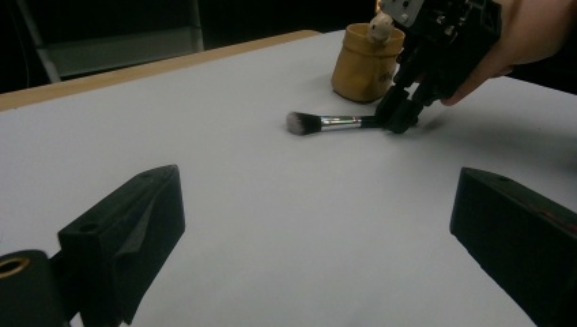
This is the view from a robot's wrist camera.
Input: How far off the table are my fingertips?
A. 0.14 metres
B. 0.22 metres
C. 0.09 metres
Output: C.
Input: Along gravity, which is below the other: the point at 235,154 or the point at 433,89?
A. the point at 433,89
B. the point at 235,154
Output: B.
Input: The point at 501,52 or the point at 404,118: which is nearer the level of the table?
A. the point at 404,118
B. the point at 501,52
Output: A.
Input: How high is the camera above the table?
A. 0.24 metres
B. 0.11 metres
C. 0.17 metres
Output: C.
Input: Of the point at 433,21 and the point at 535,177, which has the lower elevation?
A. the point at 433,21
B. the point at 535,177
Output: B.
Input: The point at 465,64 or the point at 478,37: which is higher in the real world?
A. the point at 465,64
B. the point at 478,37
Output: B.
